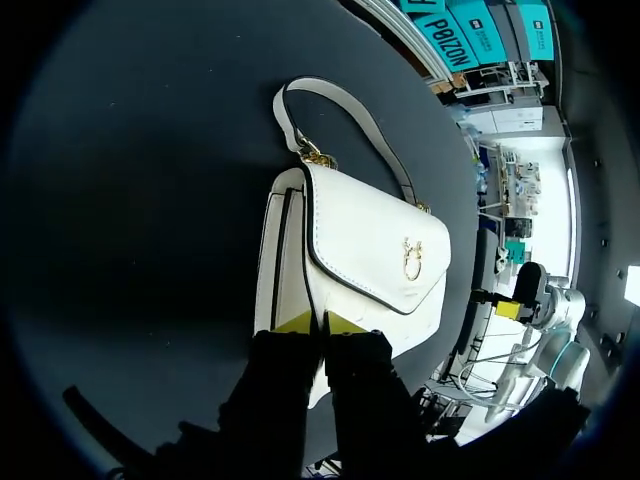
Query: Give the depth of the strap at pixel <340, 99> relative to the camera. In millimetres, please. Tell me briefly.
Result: Depth: 165 millimeters.
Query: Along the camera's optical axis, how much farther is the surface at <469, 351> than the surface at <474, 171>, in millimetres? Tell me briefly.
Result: That's about 2722 millimeters.
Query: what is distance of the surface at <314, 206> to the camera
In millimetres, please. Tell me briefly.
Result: Its depth is about 102 millimeters.
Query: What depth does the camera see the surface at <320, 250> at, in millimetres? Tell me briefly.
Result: Maybe 100 millimeters.
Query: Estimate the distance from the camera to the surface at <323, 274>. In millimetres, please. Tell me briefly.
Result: I'd estimate 105 millimeters.
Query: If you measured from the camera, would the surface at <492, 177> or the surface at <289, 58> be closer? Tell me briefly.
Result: Closer: the surface at <289, 58>
